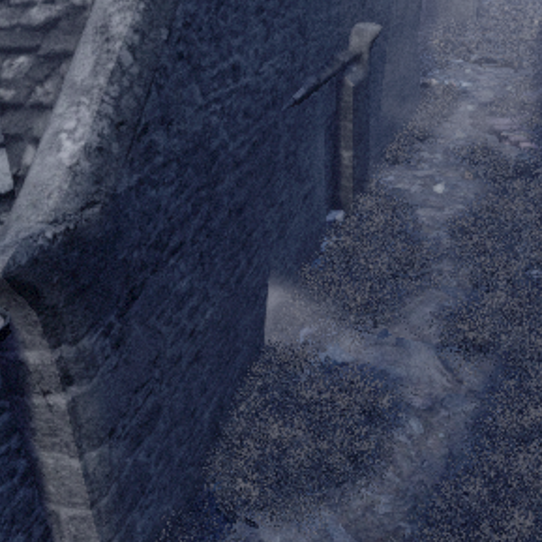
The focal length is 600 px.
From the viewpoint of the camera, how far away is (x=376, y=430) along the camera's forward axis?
6.14 m

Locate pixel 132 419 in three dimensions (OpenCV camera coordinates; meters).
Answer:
(-0.94, 0.99, 4.73)

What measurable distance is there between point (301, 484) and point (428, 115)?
463 inches

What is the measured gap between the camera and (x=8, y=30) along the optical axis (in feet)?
15.4

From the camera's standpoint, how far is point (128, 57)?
402 centimetres

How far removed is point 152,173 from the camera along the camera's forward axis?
4.42 meters

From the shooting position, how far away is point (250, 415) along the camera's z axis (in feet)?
20.8

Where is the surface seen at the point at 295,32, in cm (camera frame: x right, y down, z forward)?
(31, -299, 712)

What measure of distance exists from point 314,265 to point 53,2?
537cm

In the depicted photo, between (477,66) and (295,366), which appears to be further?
(477,66)

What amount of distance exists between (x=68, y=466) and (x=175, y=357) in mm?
1170

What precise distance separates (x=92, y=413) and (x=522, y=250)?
7.12m

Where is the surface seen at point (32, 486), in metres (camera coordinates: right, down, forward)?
(-1.51, 1.35, 4.55)

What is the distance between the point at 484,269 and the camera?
8.33 meters

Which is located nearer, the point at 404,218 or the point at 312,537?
the point at 312,537

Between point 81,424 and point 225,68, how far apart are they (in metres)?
3.08

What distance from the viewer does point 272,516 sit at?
232 inches

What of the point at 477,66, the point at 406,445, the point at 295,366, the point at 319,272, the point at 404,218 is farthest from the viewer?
the point at 477,66

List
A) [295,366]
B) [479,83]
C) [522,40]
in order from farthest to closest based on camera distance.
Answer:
1. [522,40]
2. [479,83]
3. [295,366]

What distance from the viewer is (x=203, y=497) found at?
6025mm

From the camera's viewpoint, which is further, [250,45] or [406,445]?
[406,445]

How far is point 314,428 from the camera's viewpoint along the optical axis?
619cm

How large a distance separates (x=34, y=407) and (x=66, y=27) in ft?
8.76
